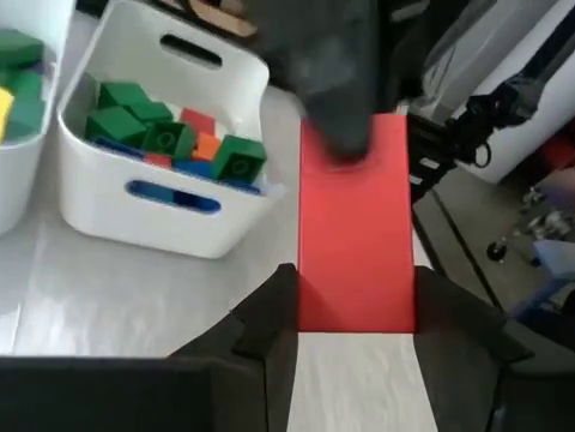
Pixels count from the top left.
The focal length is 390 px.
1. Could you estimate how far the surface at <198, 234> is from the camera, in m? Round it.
0.27 metres
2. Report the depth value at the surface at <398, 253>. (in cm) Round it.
10 centimetres
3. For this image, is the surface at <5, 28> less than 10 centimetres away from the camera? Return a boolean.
False
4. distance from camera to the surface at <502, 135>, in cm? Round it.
270 centimetres
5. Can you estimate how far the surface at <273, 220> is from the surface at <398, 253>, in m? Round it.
0.27 metres
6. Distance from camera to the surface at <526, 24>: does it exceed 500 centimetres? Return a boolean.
False
